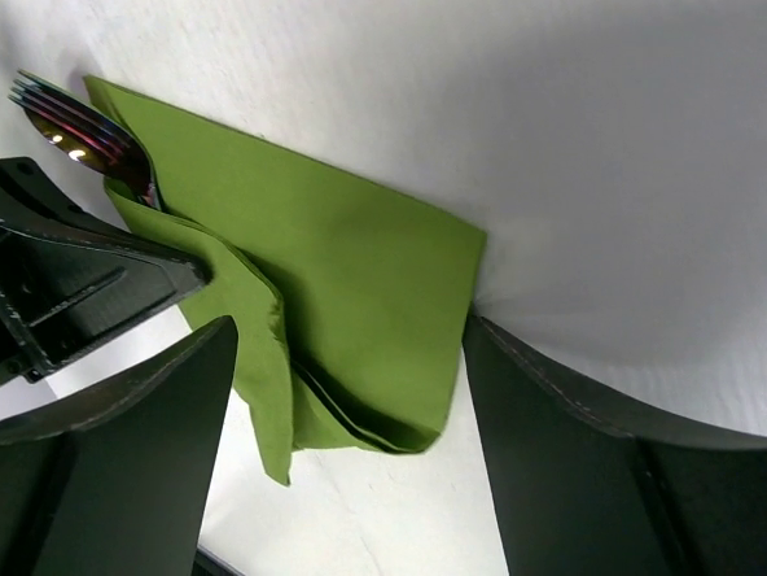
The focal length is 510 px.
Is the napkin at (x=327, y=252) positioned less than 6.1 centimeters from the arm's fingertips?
yes
